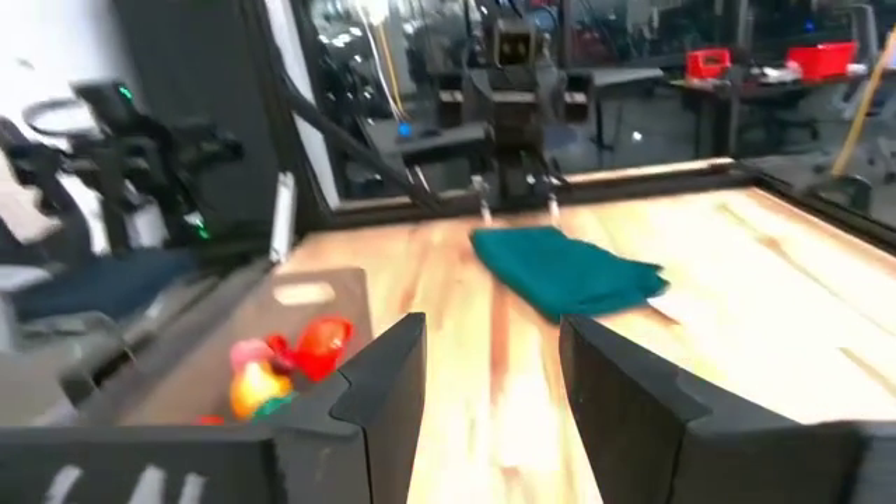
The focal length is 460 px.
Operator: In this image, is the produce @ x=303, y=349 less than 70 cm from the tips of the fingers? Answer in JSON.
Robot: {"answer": true}
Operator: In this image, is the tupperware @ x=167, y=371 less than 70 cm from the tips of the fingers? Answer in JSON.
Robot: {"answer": true}
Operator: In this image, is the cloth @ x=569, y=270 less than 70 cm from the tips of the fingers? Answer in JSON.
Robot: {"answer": true}
